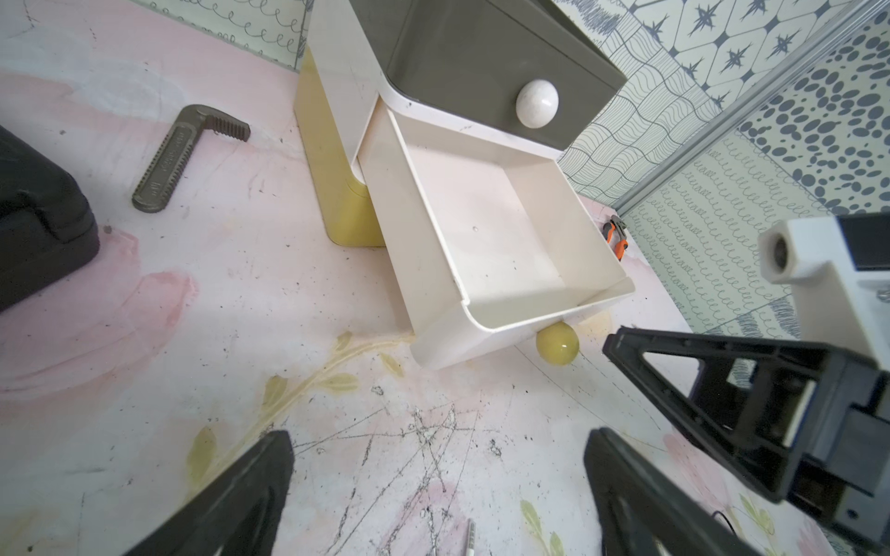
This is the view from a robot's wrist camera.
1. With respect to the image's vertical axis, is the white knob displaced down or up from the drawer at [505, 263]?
up
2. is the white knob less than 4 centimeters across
Yes.
